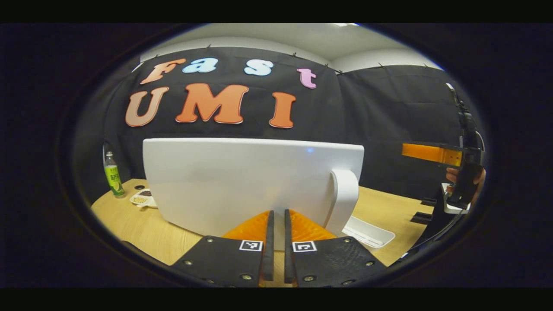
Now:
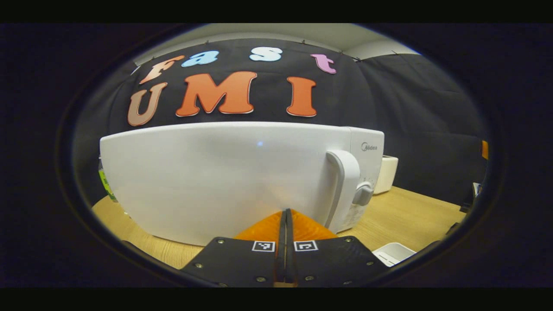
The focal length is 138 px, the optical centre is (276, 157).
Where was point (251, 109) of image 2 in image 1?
[241, 120]
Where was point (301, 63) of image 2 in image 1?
[287, 78]
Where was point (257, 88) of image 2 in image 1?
[247, 101]
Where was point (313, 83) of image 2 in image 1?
[293, 98]
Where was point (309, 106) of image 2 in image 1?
[288, 119]
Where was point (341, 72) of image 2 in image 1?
[320, 87]
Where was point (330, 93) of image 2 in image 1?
[307, 107]
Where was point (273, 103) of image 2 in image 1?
[259, 115]
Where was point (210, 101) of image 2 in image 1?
[207, 111]
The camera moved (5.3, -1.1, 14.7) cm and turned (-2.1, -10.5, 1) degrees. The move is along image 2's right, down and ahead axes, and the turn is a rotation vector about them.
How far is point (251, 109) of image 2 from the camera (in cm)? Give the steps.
Same point in image 1: (241, 120)
Lens distortion: too large to triangulate
Depth: about 59.8 cm
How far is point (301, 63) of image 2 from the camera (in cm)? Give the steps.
Same point in image 1: (287, 78)
Lens distortion: too large to triangulate
Depth: about 63.0 cm
